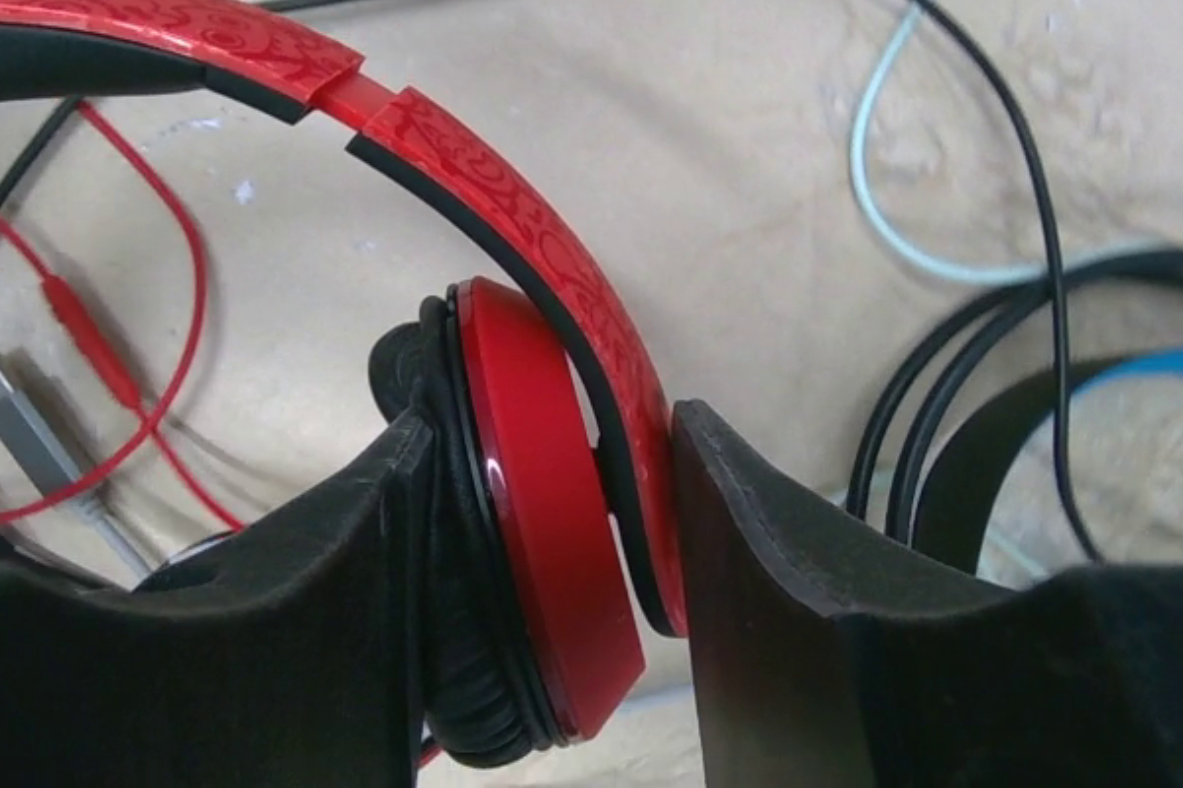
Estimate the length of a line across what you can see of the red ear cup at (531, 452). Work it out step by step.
Actual size ≈ 7.4 cm
Opposite edges: (487, 281), (603, 723)
Apparent size = √((603 - 487)² + (723 - 281)²) = 457 px
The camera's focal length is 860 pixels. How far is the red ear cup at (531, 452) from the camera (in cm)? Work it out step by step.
Depth = focal length × actual size / apparent size = 860 × 7.4 / 457 = 13.9 cm
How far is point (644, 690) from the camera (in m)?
0.279
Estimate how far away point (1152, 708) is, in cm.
3.1
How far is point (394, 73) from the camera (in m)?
0.248
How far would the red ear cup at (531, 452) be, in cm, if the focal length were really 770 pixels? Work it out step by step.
Depth = focal length × actual size / apparent size = 770 × 7.4 / 457 = 12.5 cm
